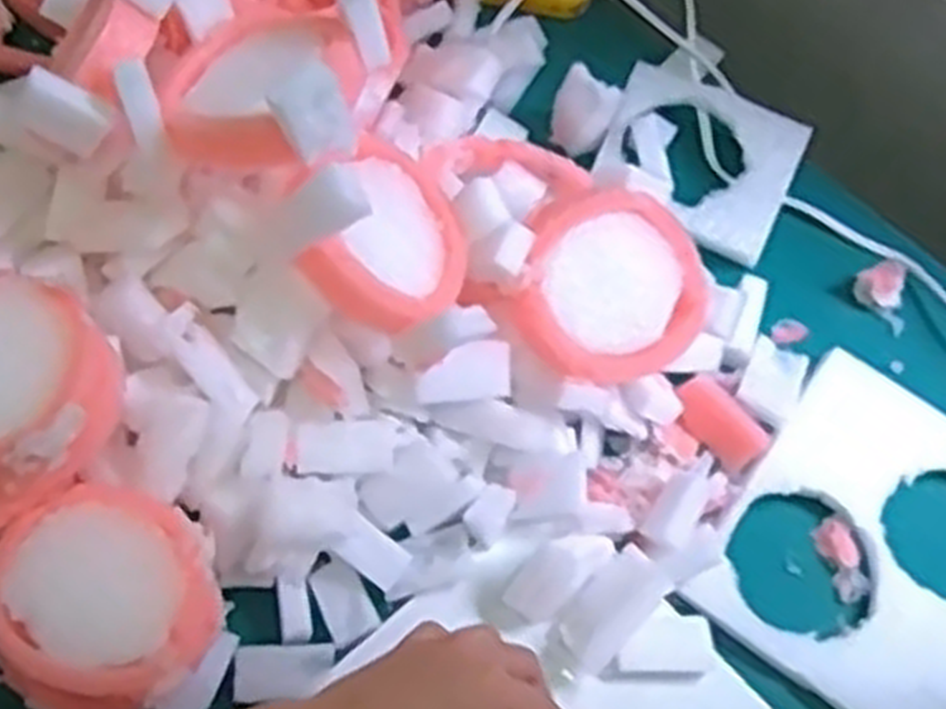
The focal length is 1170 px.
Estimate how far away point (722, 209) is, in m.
0.722
